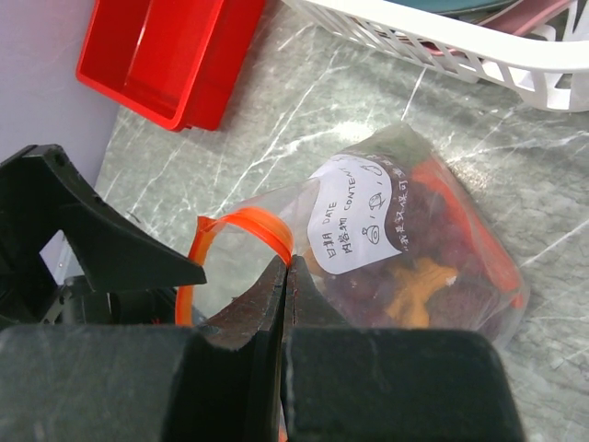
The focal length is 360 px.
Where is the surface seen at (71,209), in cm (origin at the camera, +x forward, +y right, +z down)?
(20.8, -13.4, -0.6)

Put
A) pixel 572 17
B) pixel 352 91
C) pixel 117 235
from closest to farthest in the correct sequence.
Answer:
pixel 117 235
pixel 572 17
pixel 352 91

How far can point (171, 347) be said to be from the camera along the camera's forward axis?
3.3cm

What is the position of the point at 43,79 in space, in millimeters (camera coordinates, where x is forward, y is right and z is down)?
(577, -417, -226)

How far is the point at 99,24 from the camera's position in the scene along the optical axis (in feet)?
1.85

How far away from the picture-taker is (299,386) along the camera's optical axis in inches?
1.20

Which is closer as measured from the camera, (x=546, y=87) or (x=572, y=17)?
(x=546, y=87)

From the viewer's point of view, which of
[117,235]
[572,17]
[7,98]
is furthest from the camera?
[7,98]

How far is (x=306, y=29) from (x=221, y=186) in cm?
22.7

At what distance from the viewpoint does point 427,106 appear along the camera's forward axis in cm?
35.4

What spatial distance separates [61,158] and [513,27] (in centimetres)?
30.8

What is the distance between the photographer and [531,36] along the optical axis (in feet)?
0.89

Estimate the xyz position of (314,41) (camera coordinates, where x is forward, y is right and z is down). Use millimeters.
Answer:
(429, 15, -212)

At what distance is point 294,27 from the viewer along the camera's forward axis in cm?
44.5

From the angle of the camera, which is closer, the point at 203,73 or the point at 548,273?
the point at 548,273

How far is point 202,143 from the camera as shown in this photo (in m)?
0.52

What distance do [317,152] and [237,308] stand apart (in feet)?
1.13

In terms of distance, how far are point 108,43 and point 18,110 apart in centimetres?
17.8

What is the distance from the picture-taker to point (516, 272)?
0.985 feet

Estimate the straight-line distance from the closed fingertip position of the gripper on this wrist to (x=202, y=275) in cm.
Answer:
11.2

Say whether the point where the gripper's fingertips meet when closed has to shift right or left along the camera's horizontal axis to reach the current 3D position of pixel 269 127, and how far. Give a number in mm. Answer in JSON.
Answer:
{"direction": "left", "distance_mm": 36}

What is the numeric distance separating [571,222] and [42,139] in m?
0.75

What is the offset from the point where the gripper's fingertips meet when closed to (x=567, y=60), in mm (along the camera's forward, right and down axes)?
(12, 125, -90)

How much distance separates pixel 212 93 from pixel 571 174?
39.5 centimetres

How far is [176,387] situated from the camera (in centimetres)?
3.2

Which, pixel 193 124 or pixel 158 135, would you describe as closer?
pixel 193 124

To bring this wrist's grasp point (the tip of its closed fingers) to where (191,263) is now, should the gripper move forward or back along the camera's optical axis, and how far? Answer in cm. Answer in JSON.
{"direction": "forward", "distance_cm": 8.5}
